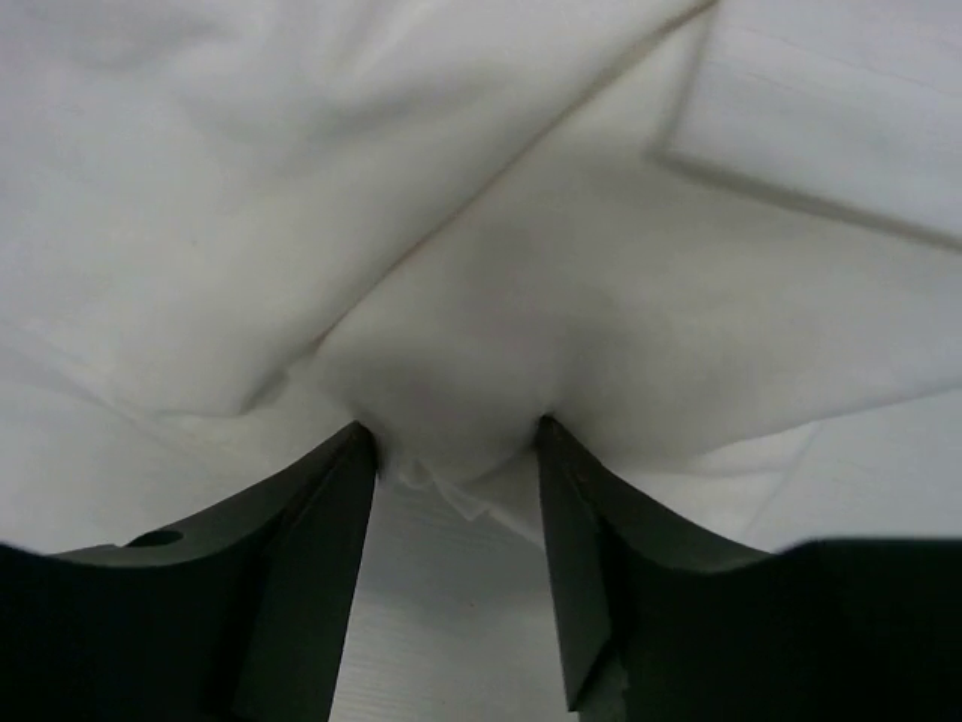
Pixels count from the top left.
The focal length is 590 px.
<question>If we only count the gripper's forward direction, how far is the cloth at pixel [292, 217] from the fingertips? Reply in plain English.</question>
<answer>Depth-wise, along the approach, the cloth at pixel [292, 217] lies in front of the fingers by 2.7 centimetres.</answer>
<question>Is the cloth at pixel [292, 217] within 4 centimetres of the gripper's line of approach? Reply YES or NO.</question>
<answer>NO</answer>
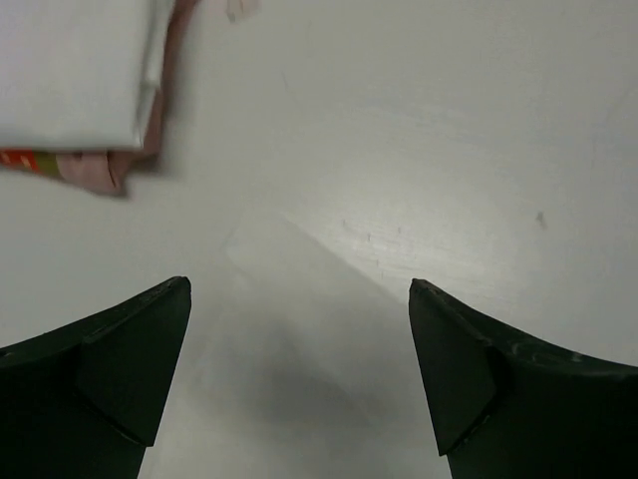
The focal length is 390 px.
<question>If we only count the gripper's forward direction, how far is the white cloth at pixel [81, 60] from the fingertips? Reply in plain English.</question>
<answer>Depth-wise, along the approach, the white cloth at pixel [81, 60] lies in front of the fingers by 15.2 centimetres.</answer>
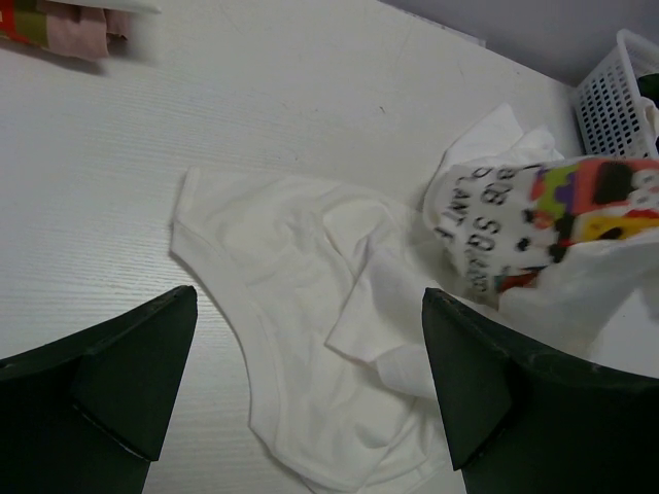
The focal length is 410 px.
<question>If we only count the gripper's forward direction, how far is the cloth at pixel [65, 30] from the fingertips? Reply in plain English.</question>
<answer>Depth-wise, along the approach, the cloth at pixel [65, 30] lies in front of the fingers by 23.7 centimetres.</answer>
